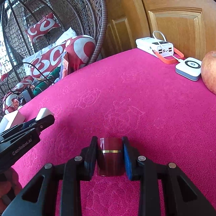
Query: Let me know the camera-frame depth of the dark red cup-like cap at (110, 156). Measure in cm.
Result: roughly 9.0 cm
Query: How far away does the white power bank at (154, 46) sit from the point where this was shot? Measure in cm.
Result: roughly 23.2 cm
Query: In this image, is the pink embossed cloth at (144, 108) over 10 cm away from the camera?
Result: yep
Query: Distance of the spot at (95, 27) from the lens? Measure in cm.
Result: roughly 44.5 cm
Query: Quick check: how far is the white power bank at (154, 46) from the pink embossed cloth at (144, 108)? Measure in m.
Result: roughly 0.211 m
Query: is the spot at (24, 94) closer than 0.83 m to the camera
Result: yep
